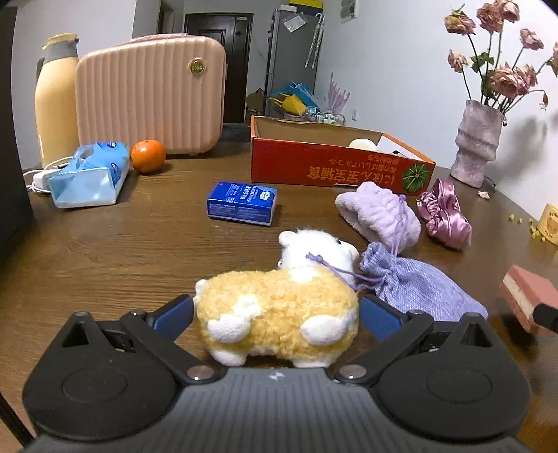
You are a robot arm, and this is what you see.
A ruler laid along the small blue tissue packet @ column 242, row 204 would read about 3.0 inches.
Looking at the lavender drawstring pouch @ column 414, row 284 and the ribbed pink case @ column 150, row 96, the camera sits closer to the lavender drawstring pouch.
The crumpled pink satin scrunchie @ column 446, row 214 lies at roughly 11.2 inches from the camera.
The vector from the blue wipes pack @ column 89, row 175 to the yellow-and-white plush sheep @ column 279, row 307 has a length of 12.0 inches.
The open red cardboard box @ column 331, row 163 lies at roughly 15.1 inches from the camera.
